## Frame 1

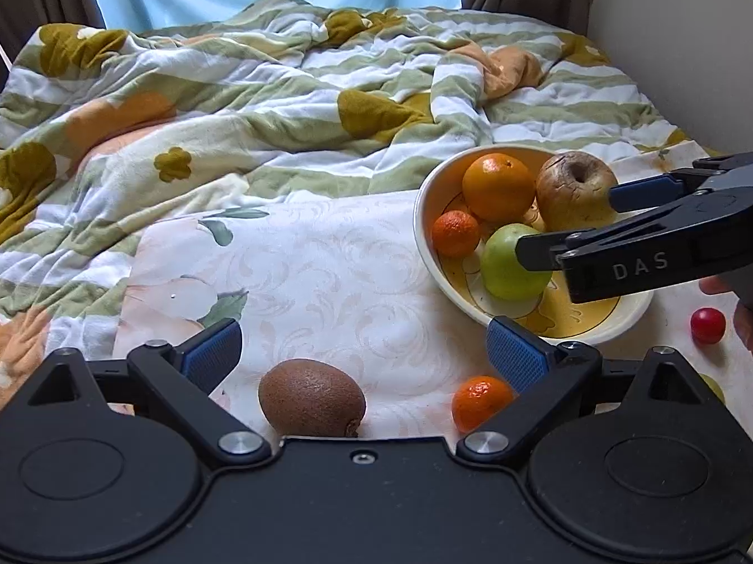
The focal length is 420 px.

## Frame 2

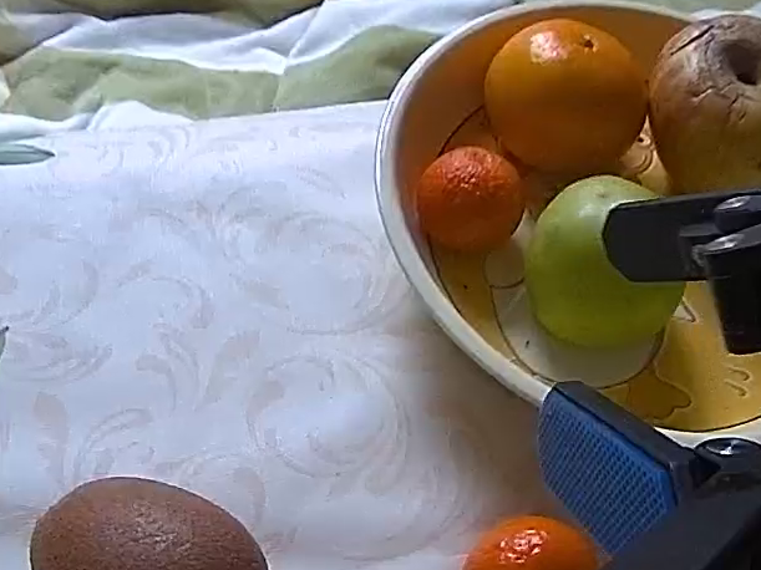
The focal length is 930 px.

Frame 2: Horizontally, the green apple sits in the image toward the right.
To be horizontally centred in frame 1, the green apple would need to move left.
